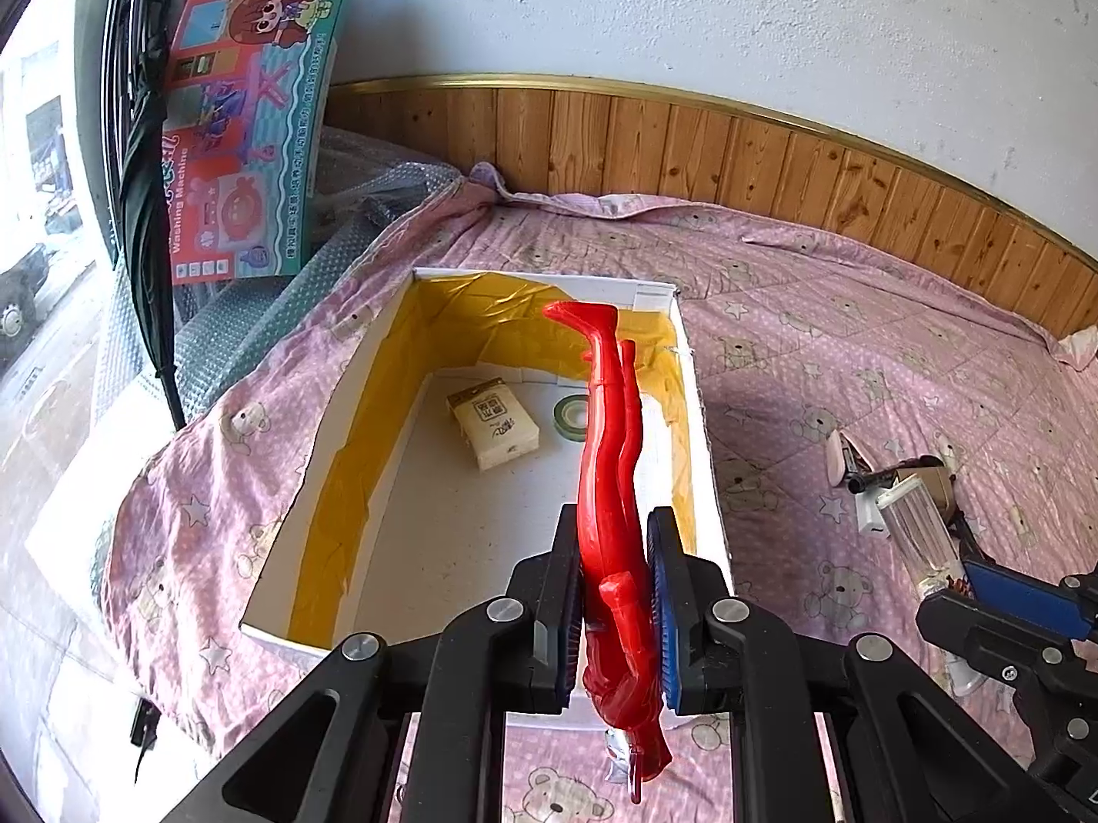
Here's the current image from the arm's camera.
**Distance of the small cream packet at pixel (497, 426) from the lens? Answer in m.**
0.376 metres.

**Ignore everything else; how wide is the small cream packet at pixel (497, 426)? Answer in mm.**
54 millimetres.

